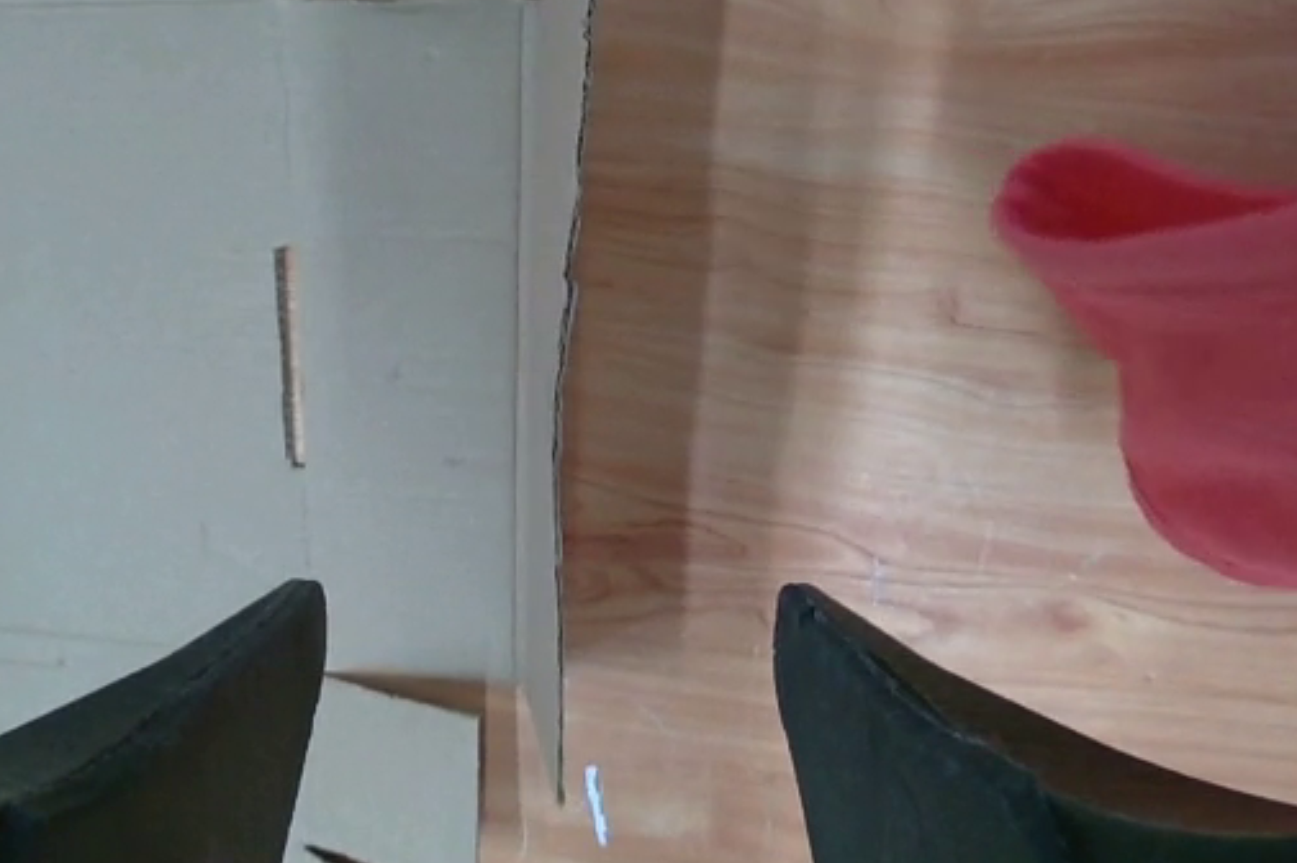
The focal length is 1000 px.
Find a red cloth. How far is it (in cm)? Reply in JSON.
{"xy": [1249, 425], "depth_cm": 21.5}
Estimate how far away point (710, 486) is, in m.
0.256
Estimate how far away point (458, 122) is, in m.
0.245
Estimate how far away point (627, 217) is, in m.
0.243
